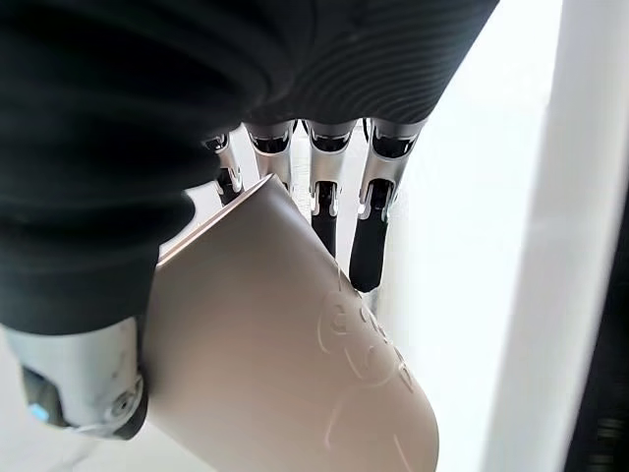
the point at (274, 203) distance from viewpoint: 11 cm
depth reading for the point at (400, 102): 8 cm
distance from camera to the point at (335, 184): 16 cm
distance the point at (400, 102) to the point at (335, 184): 8 cm
nearest pick (the point at (319, 347), the point at (318, 187)): The point at (319, 347)
